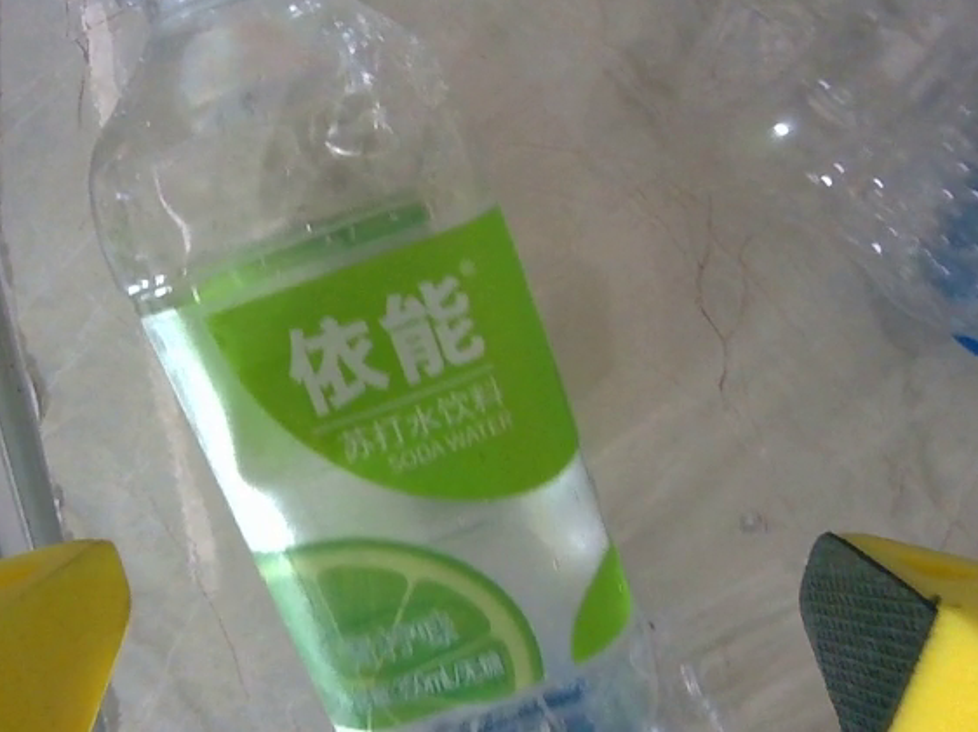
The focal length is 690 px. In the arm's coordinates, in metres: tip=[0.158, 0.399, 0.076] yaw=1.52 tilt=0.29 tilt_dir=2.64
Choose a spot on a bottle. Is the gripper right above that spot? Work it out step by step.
Bottle: pixel (307, 237)
Where the gripper would land: (459, 550)
Gap right in the image ≈ -0.019 m
Gap up in the image ≈ 0.046 m
Image right, in the arm's axes = (cos(yaw), sin(yaw)) = (cos(1.52), sin(1.52)) = (0.051, 0.999)
Image up, in the arm's axes = (-sin(yaw), cos(yaw)) = (-0.999, 0.051)
Move = gap right * image right + gap up * image up = -0.019 * (0.051, 0.999) + 0.046 * (-0.999, 0.051) = (-0.047, -0.017) m
New position = tip + move = (0.158, 0.399) + (-0.047, -0.017) = (0.111, 0.382) m
Distance to move = sqrt((-0.047)^2 + (-0.017)^2) = 0.050 m
Lined up (within 0.02 m)? 0.050 >= 0.02, so no
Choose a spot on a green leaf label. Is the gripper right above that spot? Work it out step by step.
Green leaf label: pixel (402, 362)
Where the gripper would land: (459, 550)
Gap right in the image ≈ -0.007 m
Gap up in the image ≈ 0.029 m
Image right, in the arm's axes = (cos(yaw), sin(yaw)) = (cos(1.52), sin(1.52)) = (0.051, 0.999)
Image up, in the arm's axes = (-sin(yaw), cos(yaw)) = (-0.999, 0.051)
Move = gap right * image right + gap up * image up = -0.007 * (0.051, 0.999) + 0.029 * (-0.999, 0.051) = (-0.029, -0.006) m
New position = tip + move = (0.158, 0.399) + (-0.029, -0.006) = (0.129, 0.393) m
Distance to move = sqrt((-0.029)^2 + (-0.006)^2) = 0.030 m
Lined up (within 0.02 m)? 0.030 >= 0.02, so no
